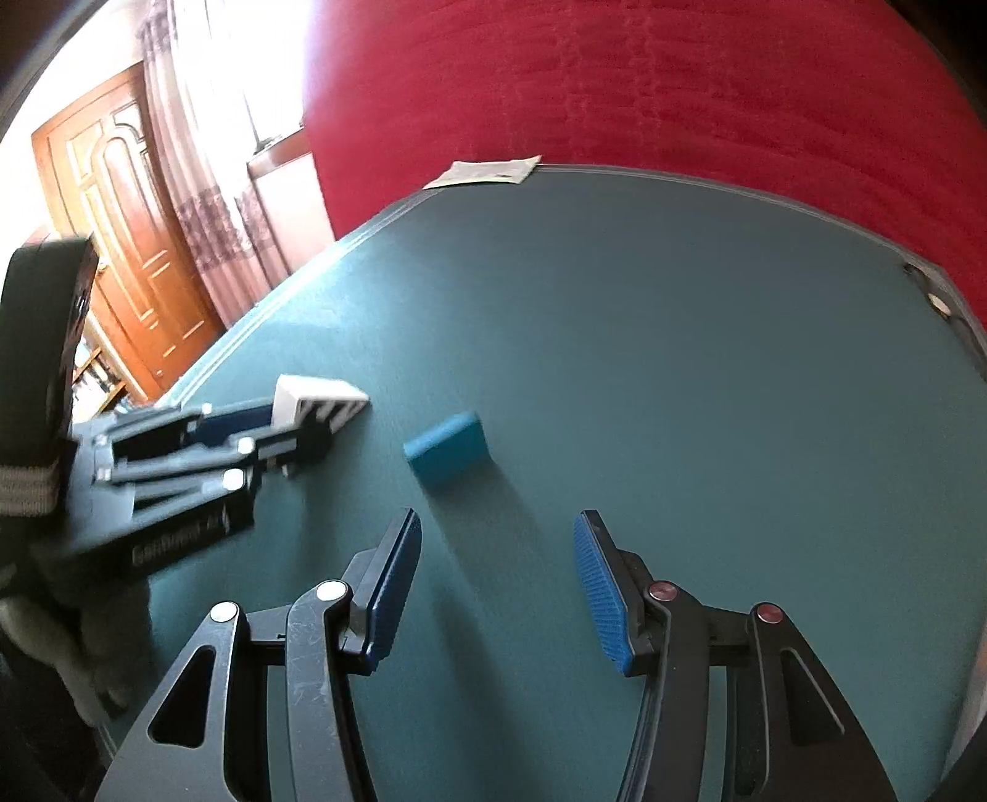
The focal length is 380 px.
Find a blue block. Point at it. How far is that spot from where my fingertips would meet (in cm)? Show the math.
Where the fingertips would meet: at (497, 522), depth ~ 12.9 cm
Blue block: at (450, 447), depth ~ 13.8 cm
Forward = object depth - fingertip depth = 13.8 - 12.9 = 0.9 cm
Right of the fingertips ~ -1.7 cm
Down from the fingertips ~ -2.6 cm
Total distance = sqrt(forward**2 + right**2 + down**2) = sqrt(0.9**2 + (-1.7)**2 + (-2.6)**2) = 3.2 cm
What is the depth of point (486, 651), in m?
0.105
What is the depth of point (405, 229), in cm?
35.0
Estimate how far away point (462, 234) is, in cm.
31.2
